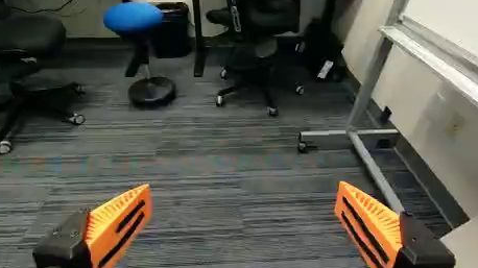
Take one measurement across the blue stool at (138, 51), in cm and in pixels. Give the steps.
Real size ≈ 59.5 cm
Edges: (130, 2), (148, 105)
Size in the image = √((148 − 130)² + (105 − 2)²) = 105 px
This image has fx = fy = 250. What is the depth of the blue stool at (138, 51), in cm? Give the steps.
Depth = focal length × real size ÷ size in the image = 250 × 59.5 ÷ 105 = 141.7 cm
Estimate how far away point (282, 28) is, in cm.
140.0
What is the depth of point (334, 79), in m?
1.97
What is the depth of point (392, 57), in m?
1.42
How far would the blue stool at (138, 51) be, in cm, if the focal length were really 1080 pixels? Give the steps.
Depth = focal length × real size ÷ size in the image = 1080 × 59.5 ÷ 105 = 612.0 cm
